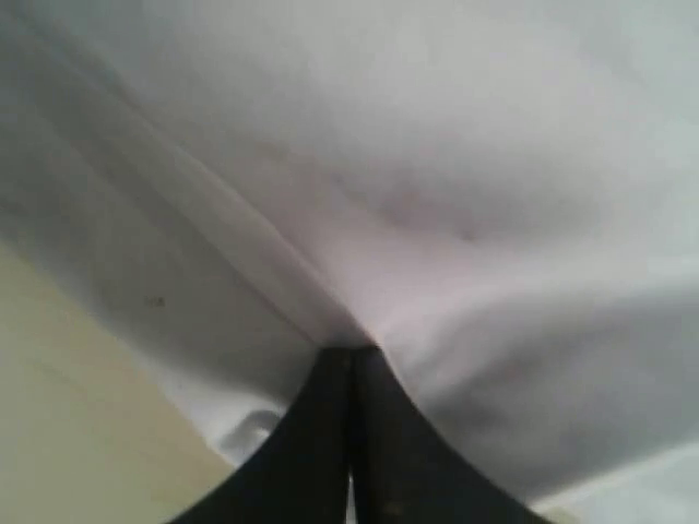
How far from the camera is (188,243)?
0.118 metres

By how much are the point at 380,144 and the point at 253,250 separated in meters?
0.036

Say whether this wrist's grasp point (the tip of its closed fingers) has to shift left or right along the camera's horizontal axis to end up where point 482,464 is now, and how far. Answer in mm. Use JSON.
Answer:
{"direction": "right", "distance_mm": 32}

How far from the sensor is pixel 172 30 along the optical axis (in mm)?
104

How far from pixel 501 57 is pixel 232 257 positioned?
0.232 feet

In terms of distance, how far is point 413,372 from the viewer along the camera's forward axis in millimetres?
128

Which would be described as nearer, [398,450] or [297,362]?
[398,450]

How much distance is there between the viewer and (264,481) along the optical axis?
0.069m

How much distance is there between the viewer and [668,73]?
11.0cm

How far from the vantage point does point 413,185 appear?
0.116m

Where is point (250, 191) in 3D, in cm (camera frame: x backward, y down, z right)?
(-11.6, -1.1, -2.1)

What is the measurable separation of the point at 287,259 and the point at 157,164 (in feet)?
0.111

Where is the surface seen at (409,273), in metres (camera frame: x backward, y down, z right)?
(-0.123, 0.007, 0.014)

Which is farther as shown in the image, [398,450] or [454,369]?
[454,369]

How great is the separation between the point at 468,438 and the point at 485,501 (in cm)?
6.9

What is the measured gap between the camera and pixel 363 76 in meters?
0.108

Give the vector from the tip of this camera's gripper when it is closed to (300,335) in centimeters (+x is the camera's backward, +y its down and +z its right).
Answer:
(-0.4, -1.2, -1.2)

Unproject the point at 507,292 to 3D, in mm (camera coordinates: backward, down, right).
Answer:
(-122, 11, 36)

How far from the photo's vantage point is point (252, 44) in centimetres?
10.5

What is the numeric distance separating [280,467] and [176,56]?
7.8 centimetres

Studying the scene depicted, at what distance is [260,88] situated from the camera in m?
0.108

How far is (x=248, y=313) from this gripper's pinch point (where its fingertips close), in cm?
3.0

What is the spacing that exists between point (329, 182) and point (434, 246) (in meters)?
0.028

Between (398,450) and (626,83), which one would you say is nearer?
(398,450)
